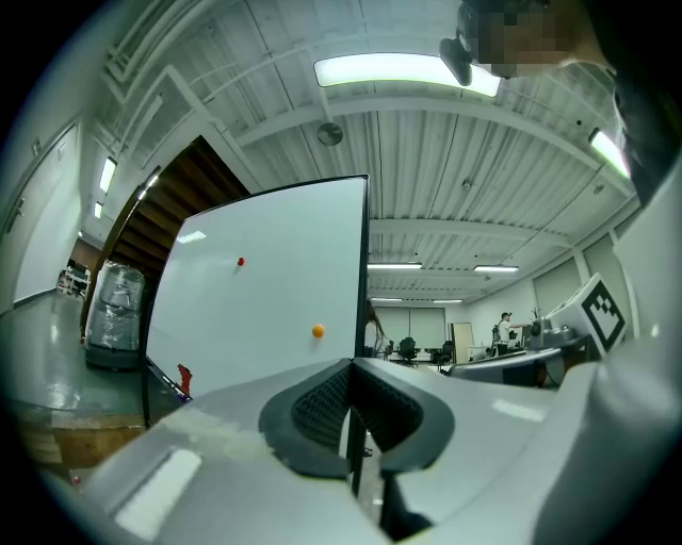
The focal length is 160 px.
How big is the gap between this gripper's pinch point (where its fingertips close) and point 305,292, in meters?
0.322

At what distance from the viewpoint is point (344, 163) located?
1595mm

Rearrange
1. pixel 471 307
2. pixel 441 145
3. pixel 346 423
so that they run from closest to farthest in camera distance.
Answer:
1. pixel 346 423
2. pixel 441 145
3. pixel 471 307

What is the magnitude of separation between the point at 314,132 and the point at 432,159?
1.250m

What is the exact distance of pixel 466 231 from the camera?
2.037m

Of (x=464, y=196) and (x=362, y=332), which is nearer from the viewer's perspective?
(x=362, y=332)

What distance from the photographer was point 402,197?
1954mm

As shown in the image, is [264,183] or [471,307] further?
[471,307]

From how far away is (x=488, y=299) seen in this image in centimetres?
384.4

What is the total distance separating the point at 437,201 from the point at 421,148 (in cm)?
83.1

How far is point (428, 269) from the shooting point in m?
3.676

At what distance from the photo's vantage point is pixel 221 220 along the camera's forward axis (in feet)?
2.096

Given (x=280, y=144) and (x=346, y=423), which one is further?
(x=280, y=144)

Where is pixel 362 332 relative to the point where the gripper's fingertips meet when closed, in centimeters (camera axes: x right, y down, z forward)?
(3.3, 7.9, 24.1)

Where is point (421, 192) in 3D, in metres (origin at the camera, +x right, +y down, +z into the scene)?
(0.989, -1.062, 1.826)

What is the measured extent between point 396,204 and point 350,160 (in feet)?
2.968

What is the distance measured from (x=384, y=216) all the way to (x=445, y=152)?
1.218m

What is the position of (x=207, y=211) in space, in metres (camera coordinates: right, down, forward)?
(-0.791, -0.365, 0.728)

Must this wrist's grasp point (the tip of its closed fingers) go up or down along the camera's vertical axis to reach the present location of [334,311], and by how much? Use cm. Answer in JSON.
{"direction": "down", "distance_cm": 3.5}

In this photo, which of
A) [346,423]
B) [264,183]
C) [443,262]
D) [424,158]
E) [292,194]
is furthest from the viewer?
[443,262]

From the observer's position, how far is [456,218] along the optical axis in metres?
2.127

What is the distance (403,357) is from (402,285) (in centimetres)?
244.2

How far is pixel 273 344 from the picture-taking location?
378mm

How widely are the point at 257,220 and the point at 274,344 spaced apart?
45.7 centimetres

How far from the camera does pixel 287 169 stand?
169.2cm

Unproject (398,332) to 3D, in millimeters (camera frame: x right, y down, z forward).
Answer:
(1580, 1728, 4481)

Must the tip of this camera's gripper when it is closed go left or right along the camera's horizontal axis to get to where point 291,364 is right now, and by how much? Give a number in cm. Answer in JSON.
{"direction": "left", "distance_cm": 13.7}
